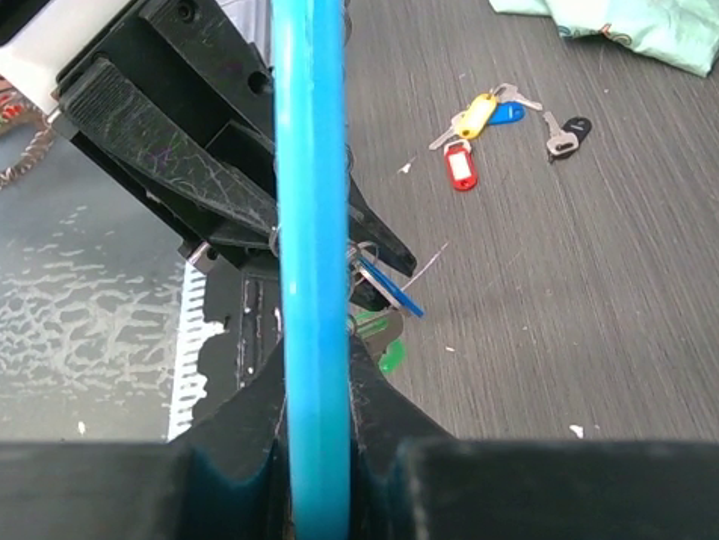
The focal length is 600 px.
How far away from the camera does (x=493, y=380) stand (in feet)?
1.436

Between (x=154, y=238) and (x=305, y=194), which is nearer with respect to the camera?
(x=305, y=194)

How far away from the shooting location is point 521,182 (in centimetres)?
51.7

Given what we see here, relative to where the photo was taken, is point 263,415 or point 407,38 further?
point 407,38

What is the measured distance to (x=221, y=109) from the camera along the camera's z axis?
0.717 ft

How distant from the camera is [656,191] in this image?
1.556ft

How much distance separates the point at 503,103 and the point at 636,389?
0.289 metres

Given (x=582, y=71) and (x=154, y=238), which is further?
(x=154, y=238)

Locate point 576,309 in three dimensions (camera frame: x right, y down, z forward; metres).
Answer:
(0.160, 0.029, 0.446)

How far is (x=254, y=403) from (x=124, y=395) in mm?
483

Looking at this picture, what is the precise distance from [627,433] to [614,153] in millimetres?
234

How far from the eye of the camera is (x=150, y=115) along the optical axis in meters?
0.190

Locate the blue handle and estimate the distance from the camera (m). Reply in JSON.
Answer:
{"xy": [308, 133], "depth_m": 0.058}

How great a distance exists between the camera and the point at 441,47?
2.080 feet

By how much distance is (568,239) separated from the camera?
476 millimetres

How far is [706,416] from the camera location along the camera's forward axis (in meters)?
0.384

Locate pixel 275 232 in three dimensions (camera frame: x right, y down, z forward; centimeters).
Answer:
(-2.9, -1.3, 20.1)

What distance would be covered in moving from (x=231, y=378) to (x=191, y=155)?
1.117 feet

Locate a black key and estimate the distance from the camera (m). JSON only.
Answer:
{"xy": [564, 133], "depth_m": 0.524}
